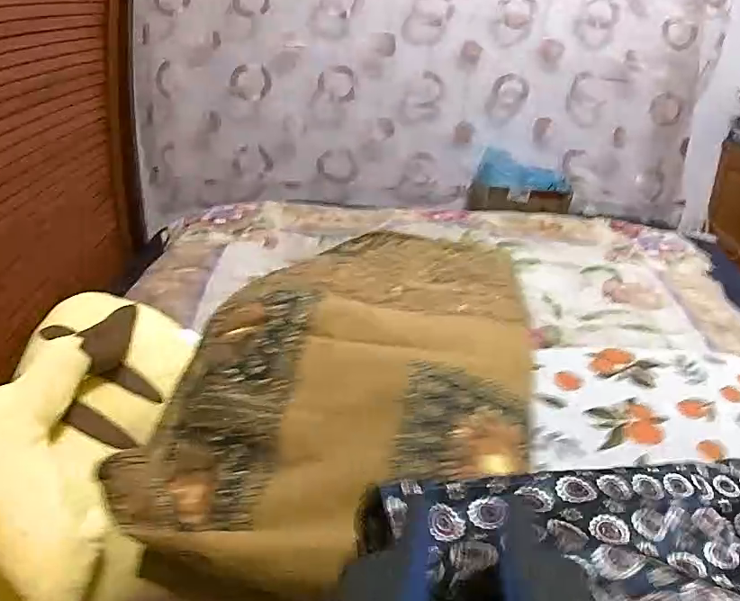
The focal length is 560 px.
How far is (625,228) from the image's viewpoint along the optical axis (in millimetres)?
1330

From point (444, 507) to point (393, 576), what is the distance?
7.6 cm

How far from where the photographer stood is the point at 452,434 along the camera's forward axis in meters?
0.225

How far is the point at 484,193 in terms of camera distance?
1.849 meters

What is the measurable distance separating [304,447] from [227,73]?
188.2 cm

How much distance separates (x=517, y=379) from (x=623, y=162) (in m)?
1.934

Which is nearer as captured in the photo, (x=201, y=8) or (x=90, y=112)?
(x=90, y=112)

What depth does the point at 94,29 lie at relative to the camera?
2.878ft

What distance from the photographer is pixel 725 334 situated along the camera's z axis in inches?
35.57

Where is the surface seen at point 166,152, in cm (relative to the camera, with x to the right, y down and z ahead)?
(-77.9, -56.8, 195.7)

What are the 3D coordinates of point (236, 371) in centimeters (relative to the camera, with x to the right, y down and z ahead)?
(-6.6, 3.3, 26.6)

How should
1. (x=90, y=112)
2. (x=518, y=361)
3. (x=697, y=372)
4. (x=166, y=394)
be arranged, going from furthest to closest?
(x=90, y=112) > (x=166, y=394) > (x=697, y=372) > (x=518, y=361)

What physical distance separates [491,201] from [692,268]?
77.7 cm

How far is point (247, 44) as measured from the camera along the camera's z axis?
5.839 feet

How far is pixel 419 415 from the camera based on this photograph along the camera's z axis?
0.234 metres

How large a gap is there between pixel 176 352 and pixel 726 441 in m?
0.482

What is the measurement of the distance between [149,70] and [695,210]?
7.195 feet

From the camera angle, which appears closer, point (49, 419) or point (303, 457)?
point (303, 457)

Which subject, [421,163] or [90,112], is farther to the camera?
[421,163]

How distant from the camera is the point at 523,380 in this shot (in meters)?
0.271

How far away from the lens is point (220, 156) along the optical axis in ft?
6.439

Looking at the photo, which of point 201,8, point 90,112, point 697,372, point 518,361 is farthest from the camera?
point 201,8

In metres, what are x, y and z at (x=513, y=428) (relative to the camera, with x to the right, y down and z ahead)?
(0.064, 0.057, 0.238)
